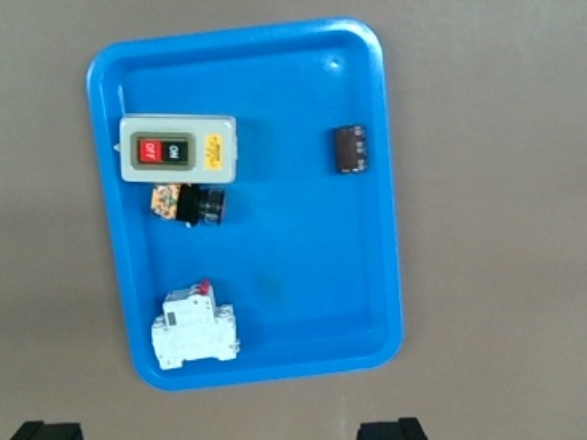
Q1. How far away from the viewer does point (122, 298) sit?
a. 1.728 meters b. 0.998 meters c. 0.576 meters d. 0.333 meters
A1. c. 0.576 meters

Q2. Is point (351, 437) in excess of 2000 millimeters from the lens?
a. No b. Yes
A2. a. No

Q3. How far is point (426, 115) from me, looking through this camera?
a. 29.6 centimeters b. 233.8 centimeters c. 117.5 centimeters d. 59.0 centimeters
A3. d. 59.0 centimeters

